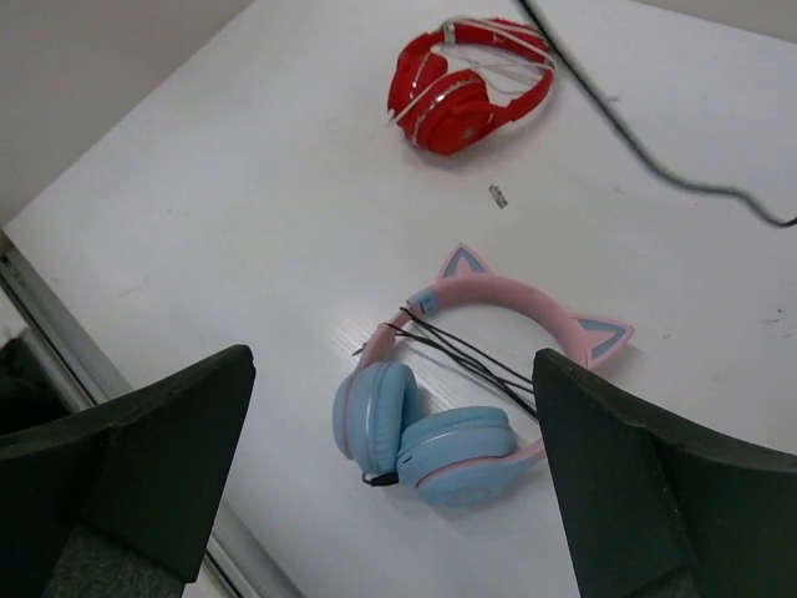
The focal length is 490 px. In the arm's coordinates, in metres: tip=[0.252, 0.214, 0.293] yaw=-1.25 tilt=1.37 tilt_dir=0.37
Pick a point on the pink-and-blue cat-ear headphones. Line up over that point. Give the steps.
Pink-and-blue cat-ear headphones: pixel (457, 455)
Spot straight below the gripper: (475, 465)
Gap right in the image ≈ -0.011 m
Gap up in the image ≈ 0.007 m
Image right, in the arm's axes = (cos(yaw), sin(yaw)) = (cos(-1.25), sin(-1.25)) = (0.315, -0.949)
Image up, in the arm's axes = (-sin(yaw), cos(yaw)) = (0.949, 0.315)
Move = gap right × image right + gap up × image up = -0.011 × (0.315, -0.949) + 0.007 × (0.949, 0.315) = (0.003, 0.013) m
New position = tip + move = (0.252, 0.214) + (0.003, 0.013) = (0.255, 0.227) m
Distance to move = √(0.003² + 0.013²) = 0.013 m
Lined up before the move (within 0.02 m)? 0.013 < 0.02, so yes
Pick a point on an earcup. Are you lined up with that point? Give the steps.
Earcup: pixel (380, 408)
Spot straight below the gripper: (475, 465)
Gap right in the image ≈ -0.065 m
Gap up in the image ≈ 0.041 m
Image right, in the arm's axes = (cos(yaw), sin(yaw)) = (cos(-1.25), sin(-1.25)) = (0.315, -0.949)
Image up, in the arm's axes = (-sin(yaw), cos(yaw)) = (0.949, 0.315)
Move = gap right × image right + gap up × image up = -0.065 × (0.315, -0.949) + 0.041 × (0.949, 0.315) = (0.018, 0.075) m
New position = tip + move = (0.252, 0.214) + (0.018, 0.075) = (0.270, 0.289) m
Distance to move = √(0.018² + 0.075²) = 0.077 m
Lined up (within 0.02 m)? 0.077 ≥ 0.02, so no
